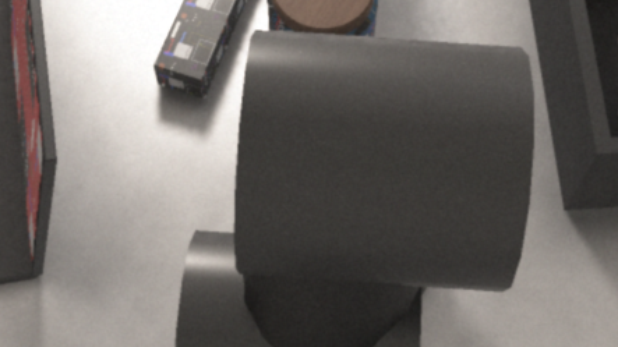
closer to viewer point 85,254 vs point 486,229:
point 486,229
nearer item, point 191,279 vs point 466,22:
point 191,279
camera distance difference point 34,282 vs point 483,56 (inches):
18.6
viewer distance to point 586,45 (inches):
35.6
camera depth of the box located at 214,2 (inches):
39.9
distance between the box located at 214,2 and point 34,282 (inches):
11.3
